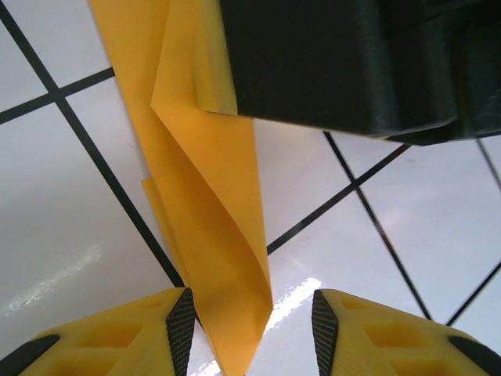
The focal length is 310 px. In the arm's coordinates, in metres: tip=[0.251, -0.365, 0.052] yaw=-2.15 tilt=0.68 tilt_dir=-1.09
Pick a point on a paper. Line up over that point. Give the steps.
Paper: at (216, 256)
Spot straight below the gripper: (216, 280)
Error right in the picture ≈ 0.000 m
Error up in the picture ≈ 0.011 m
Picture right, in the arm's axes = (cos(yaw), sin(yaw)) = (cos(-2.15), sin(-2.15)) = (-0.547, -0.837)
Picture up, in the arm's axes = (-sin(yaw), cos(yaw)) = (0.837, -0.547)
Move = error right × picture right + error up × picture up = 0.000 × (-0.547, -0.837) + 0.011 × (0.837, -0.547) = (0.009, -0.006) m
New position = tip + move = (0.251, -0.365) + (0.009, -0.006) = (0.260, -0.371) m
Length of the move = √(0.009² + (-0.006)²) = 0.011 m
Lined up to begin with (within 0.02 m)? 0.011 < 0.02, so yes
